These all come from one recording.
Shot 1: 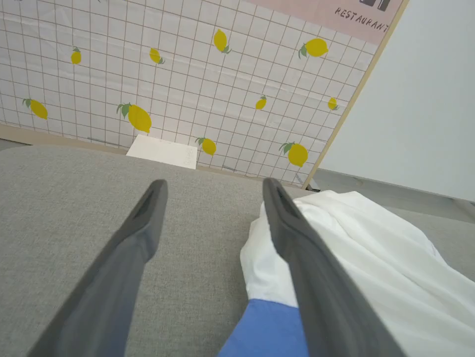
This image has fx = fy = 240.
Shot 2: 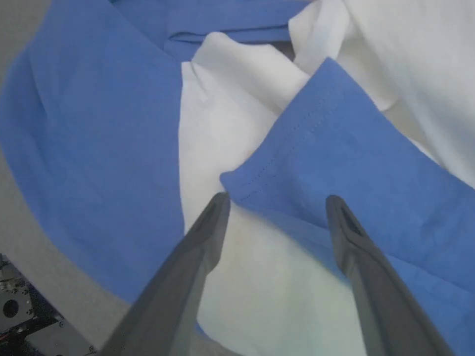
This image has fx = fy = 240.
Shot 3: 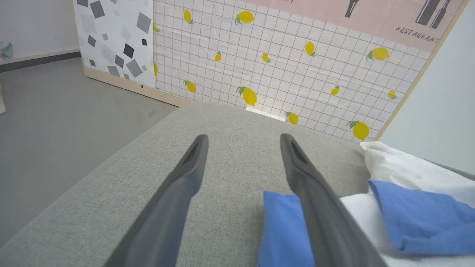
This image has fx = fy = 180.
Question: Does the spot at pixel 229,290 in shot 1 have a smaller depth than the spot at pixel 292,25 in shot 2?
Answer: nope

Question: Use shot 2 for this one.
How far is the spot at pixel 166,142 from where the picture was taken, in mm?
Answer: ~165 millimeters

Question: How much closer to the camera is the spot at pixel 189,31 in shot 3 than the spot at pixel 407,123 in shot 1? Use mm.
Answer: 239 millimeters

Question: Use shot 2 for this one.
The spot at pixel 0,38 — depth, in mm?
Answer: ~188 millimeters

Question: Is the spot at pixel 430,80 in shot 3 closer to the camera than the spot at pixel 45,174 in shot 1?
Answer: nope

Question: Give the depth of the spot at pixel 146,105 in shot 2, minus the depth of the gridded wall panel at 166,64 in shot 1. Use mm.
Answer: -548 millimeters

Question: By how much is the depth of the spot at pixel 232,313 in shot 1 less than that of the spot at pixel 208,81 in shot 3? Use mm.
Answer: 806 millimeters

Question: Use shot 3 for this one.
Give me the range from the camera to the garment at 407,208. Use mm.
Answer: ~207 millimeters

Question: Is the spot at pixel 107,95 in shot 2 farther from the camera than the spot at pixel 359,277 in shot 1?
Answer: nope

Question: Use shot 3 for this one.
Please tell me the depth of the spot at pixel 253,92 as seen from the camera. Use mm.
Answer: ~979 millimeters

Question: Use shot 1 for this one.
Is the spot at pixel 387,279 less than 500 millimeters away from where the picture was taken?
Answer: yep

